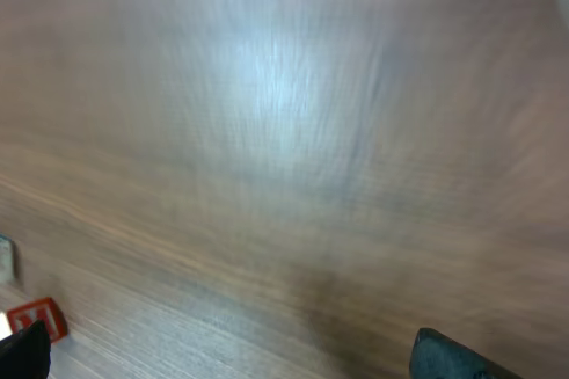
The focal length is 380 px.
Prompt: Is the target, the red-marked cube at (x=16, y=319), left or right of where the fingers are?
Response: left

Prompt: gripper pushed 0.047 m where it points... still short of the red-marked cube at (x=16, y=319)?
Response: yes

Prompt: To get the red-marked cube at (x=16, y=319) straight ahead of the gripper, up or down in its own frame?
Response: down

